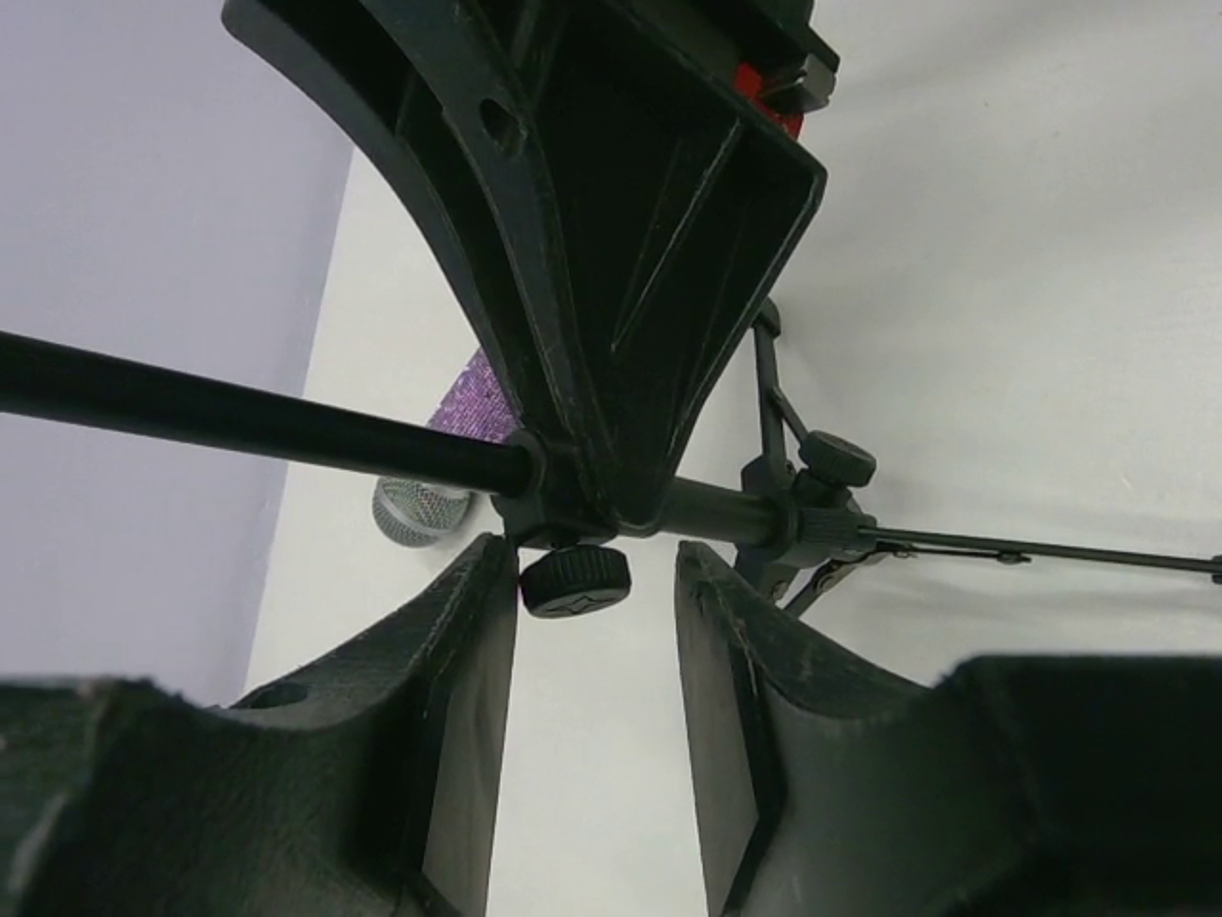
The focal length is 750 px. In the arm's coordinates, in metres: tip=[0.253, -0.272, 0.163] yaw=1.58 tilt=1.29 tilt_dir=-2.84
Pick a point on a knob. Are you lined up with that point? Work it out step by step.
Knob: pixel (575, 581)
Where the gripper would land if lowered straight down: (595, 554)
Error right in the image ≈ 0.003 m
Error up in the image ≈ -0.006 m
Image right, in the arm's axes = (cos(yaw), sin(yaw)) = (cos(1.58), sin(1.58)) = (-0.009, 1.000)
Image up, in the arm's axes = (-sin(yaw), cos(yaw)) = (-1.000, -0.009)
Move = error right × image right + error up × image up = 0.003 × (-0.009, 1.000) + (-0.006) × (-1.000, -0.009) = (0.006, 0.003) m
Goal = tip + move = (0.253, -0.272) + (0.006, 0.003) = (0.259, -0.269) m
Distance to move = √(0.006² + 0.003²) = 0.007 m
Lined up (within 0.02 m)? 0.007 < 0.02, so yes
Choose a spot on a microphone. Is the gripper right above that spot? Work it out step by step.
Microphone: pixel (417, 514)
Where the gripper would land if lowered straight down: (595, 554)
Error right in the image ≈ -0.239 m
Error up in the image ≈ 0.063 m
Image right, in the arm's axes = (cos(yaw), sin(yaw)) = (cos(1.58), sin(1.58)) = (-0.009, 1.000)
Image up, in the arm's axes = (-sin(yaw), cos(yaw)) = (-1.000, -0.009)
Move = error right × image right + error up × image up = -0.239 × (-0.009, 1.000) + 0.063 × (-1.000, -0.009) = (-0.061, -0.240) m
Goal = tip + move = (0.253, -0.272) + (-0.061, -0.240) = (0.192, -0.512) m
Distance to move = √((-0.061)² + (-0.240)²) = 0.248 m
Lined up (within 0.02 m)? 0.248 ≥ 0.02, so no
